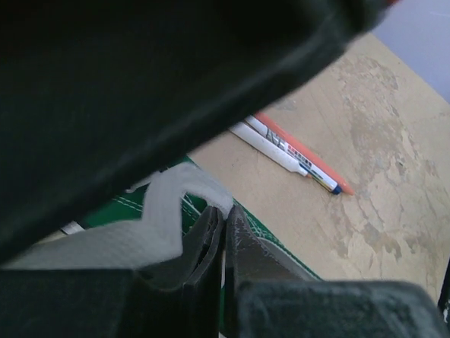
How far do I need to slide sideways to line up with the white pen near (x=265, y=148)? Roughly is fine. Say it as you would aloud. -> right by three centimetres
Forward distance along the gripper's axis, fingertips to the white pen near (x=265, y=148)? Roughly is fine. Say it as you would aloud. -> thirteen centimetres
